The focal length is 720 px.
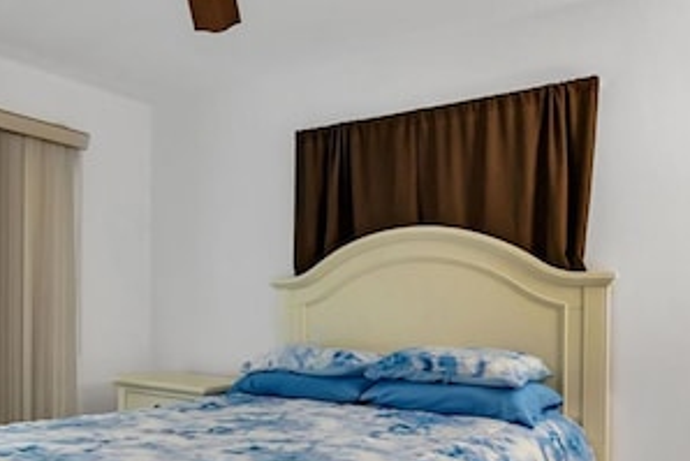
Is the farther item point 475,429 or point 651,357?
point 651,357

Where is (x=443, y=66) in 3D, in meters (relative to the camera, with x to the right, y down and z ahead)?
(0.43, -0.73, 3.51)

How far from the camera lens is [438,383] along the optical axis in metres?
2.73

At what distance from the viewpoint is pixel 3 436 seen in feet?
6.55

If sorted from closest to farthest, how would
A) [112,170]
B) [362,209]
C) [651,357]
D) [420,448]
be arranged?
[420,448] → [651,357] → [362,209] → [112,170]

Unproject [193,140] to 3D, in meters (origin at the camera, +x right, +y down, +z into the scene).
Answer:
(-0.91, -0.52, 4.30)

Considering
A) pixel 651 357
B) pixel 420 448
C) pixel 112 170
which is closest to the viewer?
pixel 420 448

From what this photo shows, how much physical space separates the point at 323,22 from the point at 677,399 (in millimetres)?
2135

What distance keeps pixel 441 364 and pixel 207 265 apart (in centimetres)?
185

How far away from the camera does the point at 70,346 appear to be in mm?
3769

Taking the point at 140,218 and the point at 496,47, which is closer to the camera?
the point at 496,47

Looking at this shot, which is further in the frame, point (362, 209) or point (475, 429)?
point (362, 209)

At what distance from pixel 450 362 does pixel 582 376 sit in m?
0.57

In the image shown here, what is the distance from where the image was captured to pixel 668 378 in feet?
9.38

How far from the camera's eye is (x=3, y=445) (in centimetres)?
187

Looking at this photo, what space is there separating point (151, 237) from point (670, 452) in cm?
304

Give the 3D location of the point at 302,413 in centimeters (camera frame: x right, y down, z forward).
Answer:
(-16, 69, 263)

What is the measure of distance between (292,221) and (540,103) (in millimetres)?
1354

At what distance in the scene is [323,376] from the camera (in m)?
3.02

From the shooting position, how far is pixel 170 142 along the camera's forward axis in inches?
173

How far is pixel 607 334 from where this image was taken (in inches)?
115

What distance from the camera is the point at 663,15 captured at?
10.1 feet

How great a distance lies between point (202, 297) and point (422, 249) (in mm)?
1460
